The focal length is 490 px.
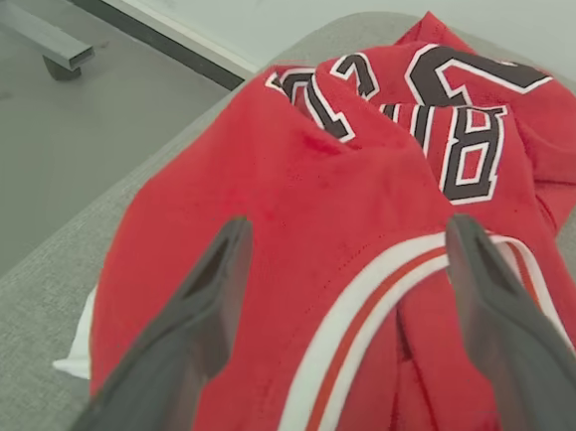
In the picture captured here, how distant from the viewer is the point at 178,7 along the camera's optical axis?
649 millimetres

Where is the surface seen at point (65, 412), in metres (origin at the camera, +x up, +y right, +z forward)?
(-0.071, -0.080, 0.180)

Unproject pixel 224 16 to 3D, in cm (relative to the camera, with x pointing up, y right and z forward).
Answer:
(25.2, -7.8, 61.7)

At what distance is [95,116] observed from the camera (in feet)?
2.313

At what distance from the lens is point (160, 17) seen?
0.678 metres

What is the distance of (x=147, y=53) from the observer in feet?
2.431

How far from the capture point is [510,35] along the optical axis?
0.442 m

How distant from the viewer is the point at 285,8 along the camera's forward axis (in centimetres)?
56.1

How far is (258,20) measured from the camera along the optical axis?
0.592m

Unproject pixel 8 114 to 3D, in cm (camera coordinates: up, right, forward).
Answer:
(14.0, -38.3, 70.1)

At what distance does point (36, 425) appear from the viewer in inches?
7.01

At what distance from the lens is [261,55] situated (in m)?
0.625
